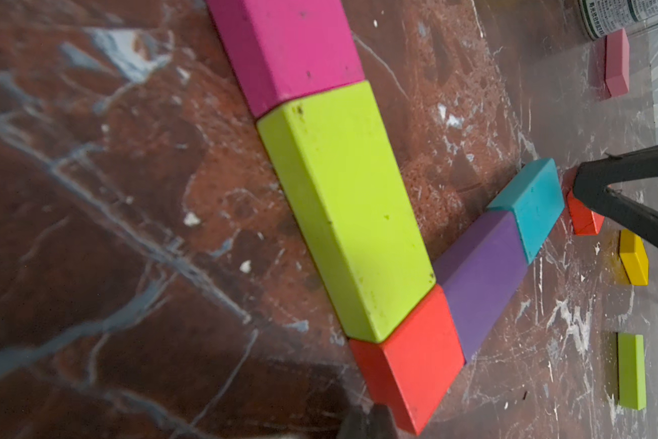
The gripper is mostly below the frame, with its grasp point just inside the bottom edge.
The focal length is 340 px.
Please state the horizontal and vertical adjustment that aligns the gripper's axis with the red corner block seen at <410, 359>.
For the TCP to aim directly at the red corner block seen at <410, 359>, the required in-plane correction is 1.2 cm right and 1.5 cm up.
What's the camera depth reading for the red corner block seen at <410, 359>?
Judging by eye, the red corner block seen at <410, 359> is 9.5 cm from the camera.
